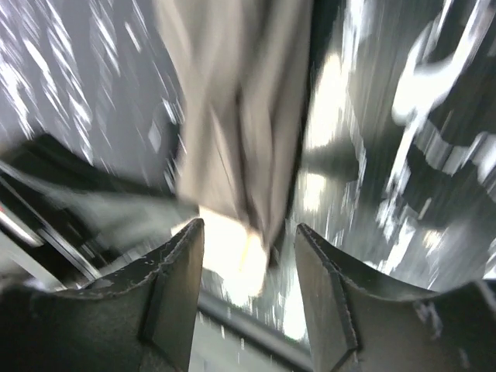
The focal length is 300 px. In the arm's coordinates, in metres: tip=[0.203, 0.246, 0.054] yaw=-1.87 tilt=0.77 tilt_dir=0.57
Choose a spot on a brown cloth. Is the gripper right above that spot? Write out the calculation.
Brown cloth: pixel (238, 52)
Spot straight below the gripper: (286, 201)
Offset right in the image ≈ -0.025 m
Offset up in the image ≈ 0.080 m
Image right, in the arm's axes = (cos(yaw), sin(yaw)) = (cos(-1.87), sin(-1.87)) = (-0.295, -0.956)
Image up, in the arm's axes = (-sin(yaw), cos(yaw)) = (0.956, -0.295)
Move = offset right × image right + offset up × image up = -0.025 × (-0.295, -0.956) + 0.080 × (0.956, -0.295) = (0.084, 0.000) m
Goal = tip + move = (0.203, 0.246) + (0.084, 0.000) = (0.287, 0.246) m
Length of the move = √(0.084² + 0.000²) = 0.084 m
Lined up (within 0.02 m)? 0.084 ≥ 0.02, so no
